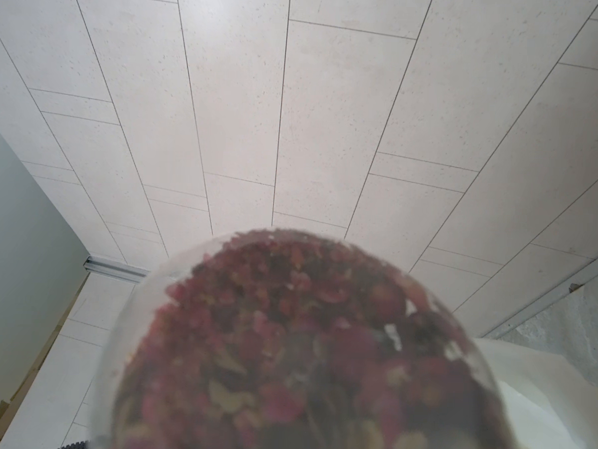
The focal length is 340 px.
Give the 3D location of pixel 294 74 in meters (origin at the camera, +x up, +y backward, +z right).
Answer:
(0.160, -0.379, -0.007)

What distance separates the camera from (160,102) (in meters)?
0.438

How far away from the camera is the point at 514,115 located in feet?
1.238

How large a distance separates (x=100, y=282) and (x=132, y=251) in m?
0.157

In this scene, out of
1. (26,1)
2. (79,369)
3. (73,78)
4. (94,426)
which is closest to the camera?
(94,426)

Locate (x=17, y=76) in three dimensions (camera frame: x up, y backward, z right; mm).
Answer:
(198, -444, -404)

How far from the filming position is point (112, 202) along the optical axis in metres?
0.635

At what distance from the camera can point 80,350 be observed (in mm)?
753

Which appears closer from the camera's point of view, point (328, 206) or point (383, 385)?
point (383, 385)

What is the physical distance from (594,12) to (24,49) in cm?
62.5

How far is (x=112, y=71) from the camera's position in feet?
1.356

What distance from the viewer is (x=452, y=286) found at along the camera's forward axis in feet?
2.057

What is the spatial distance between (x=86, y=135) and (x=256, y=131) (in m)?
0.290

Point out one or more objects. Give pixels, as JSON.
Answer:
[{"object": "jar", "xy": [300, 362]}]

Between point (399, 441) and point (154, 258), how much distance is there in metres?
0.782

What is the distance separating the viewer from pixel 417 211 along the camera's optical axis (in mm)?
509

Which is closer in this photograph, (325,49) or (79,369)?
(325,49)

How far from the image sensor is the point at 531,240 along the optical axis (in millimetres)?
508
